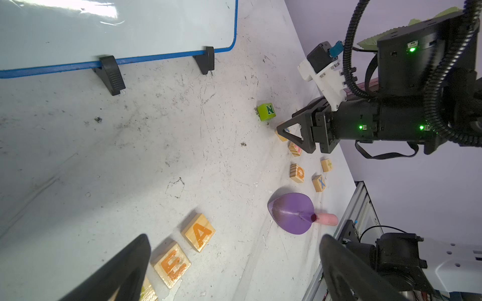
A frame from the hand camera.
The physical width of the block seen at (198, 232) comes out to 3.2 centimeters.
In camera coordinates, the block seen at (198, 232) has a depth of 20.4 centimeters.
